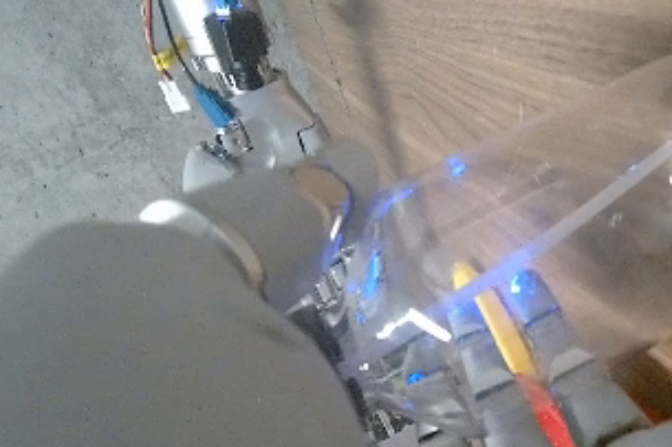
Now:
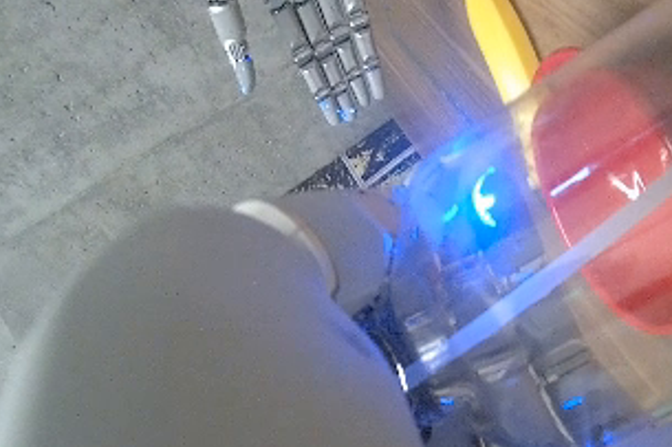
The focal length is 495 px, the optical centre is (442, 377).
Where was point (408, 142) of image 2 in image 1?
hidden
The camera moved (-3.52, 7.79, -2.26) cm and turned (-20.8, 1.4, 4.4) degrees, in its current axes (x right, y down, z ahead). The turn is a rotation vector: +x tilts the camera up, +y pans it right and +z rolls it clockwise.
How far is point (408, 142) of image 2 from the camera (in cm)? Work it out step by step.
In image 1: hidden, so can't triangulate
Depth ≈ 100.4 cm
